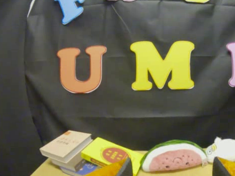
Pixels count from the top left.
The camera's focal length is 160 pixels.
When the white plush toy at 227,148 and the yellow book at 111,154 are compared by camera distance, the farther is the yellow book.
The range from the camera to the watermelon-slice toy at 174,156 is 59 cm.
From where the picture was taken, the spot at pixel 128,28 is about 92 cm away.
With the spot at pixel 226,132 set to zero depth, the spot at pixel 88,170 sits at -16 cm.
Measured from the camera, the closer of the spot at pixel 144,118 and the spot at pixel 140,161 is the spot at pixel 140,161.
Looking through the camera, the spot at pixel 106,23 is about 95 cm away.
